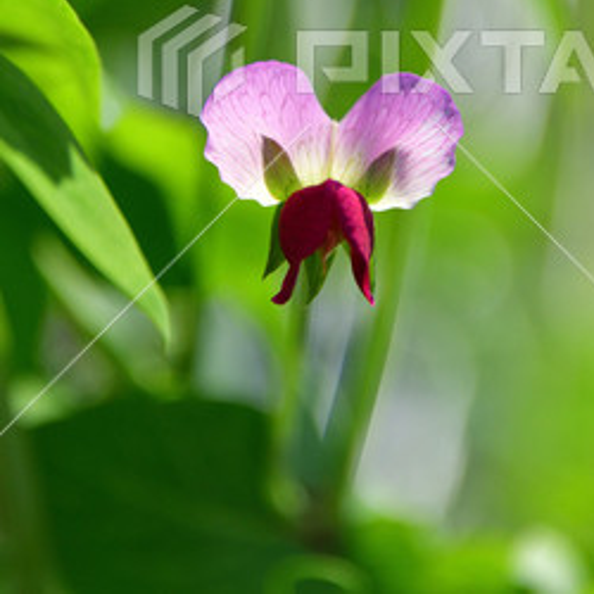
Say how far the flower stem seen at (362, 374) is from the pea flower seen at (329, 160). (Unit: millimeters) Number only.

71

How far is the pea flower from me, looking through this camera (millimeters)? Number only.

264

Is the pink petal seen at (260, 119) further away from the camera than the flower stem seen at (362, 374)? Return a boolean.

false

